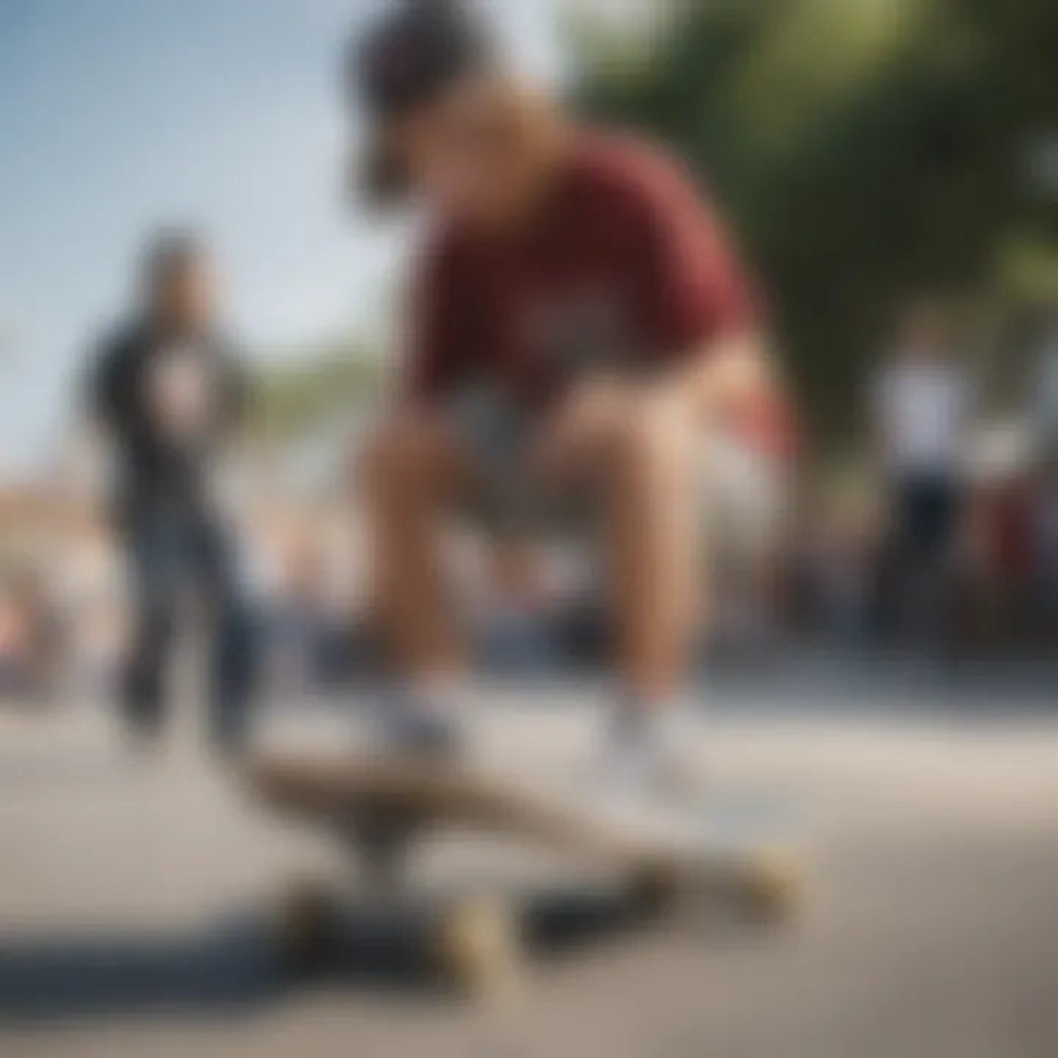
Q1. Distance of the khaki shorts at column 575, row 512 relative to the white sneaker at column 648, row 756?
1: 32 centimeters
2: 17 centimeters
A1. 1

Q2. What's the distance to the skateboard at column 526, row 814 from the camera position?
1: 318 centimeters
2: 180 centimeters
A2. 1

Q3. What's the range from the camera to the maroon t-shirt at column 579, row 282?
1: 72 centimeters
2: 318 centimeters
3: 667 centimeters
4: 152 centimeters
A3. 2

